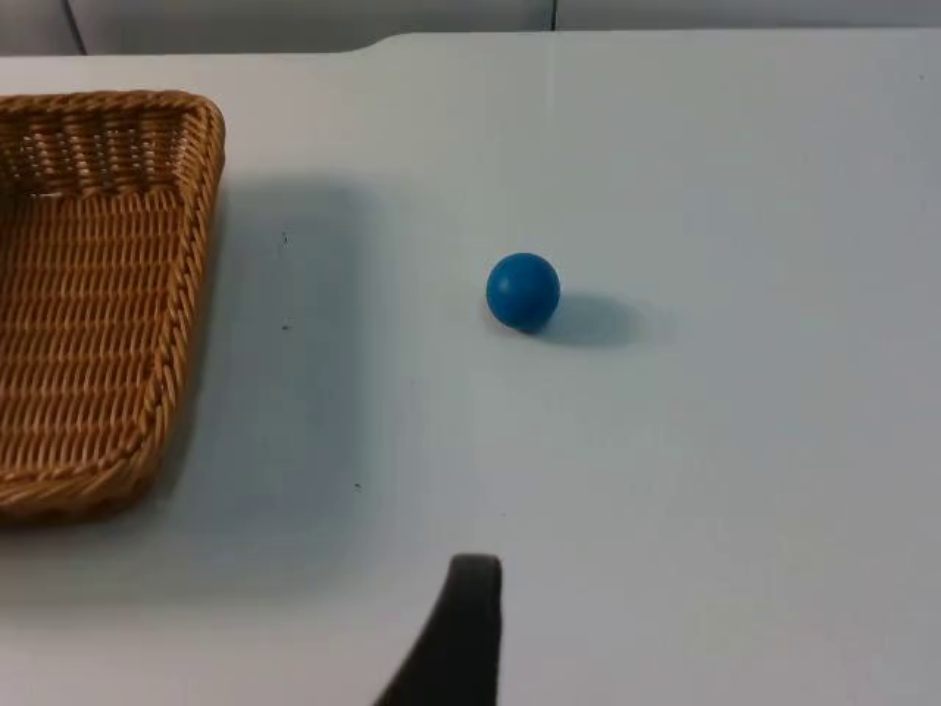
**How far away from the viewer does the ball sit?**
0.475 metres

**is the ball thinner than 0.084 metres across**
yes

